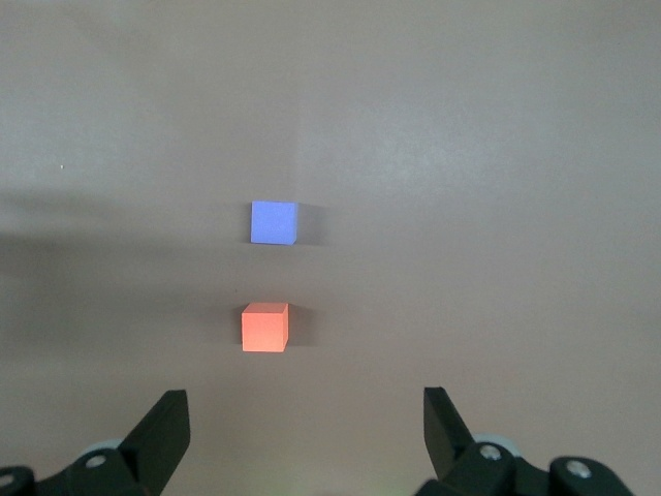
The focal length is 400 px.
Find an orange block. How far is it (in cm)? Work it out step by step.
Position in the image: (264, 320)
Edges: (265, 303), (265, 351)
Apparent size = 351 − 303 = 48 px
Actual size ≈ 7.4 cm
Depth = focal length × actual size ÷ apparent size = 400 × 7.4 ÷ 48 = 61.7 cm
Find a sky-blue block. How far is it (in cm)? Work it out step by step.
Position in the image: (274, 217)
Edges: (252, 221), (296, 224)
Apparent size = √((296 − 252)² + (224 − 221)²) = 44 px
Actual size ≈ 6.4 cm
Depth = focal length × actual size ÷ apparent size = 400 × 6.4 ÷ 44 = 58.2 cm
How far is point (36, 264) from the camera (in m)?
0.65
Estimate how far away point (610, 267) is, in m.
0.63
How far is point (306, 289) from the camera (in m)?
0.65
